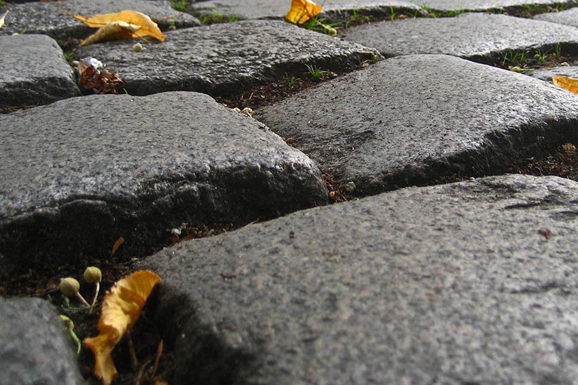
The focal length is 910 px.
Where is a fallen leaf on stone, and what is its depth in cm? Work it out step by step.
Pixel: (127, 18)
Edges: (66, 13), (162, 32)
Size in the image = sqrt((162 - 66)^2 + (32 - 13)^2) = 98 px
Actual size ≈ 6.3 cm
Distance = focal length * actual size / size in the image = 910 * 6.3 / 98 = 58.5 cm
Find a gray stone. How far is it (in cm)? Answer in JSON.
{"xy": [429, 123], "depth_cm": 44.7}
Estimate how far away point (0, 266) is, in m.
0.37
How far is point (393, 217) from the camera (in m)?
0.38
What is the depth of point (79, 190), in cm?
38.5
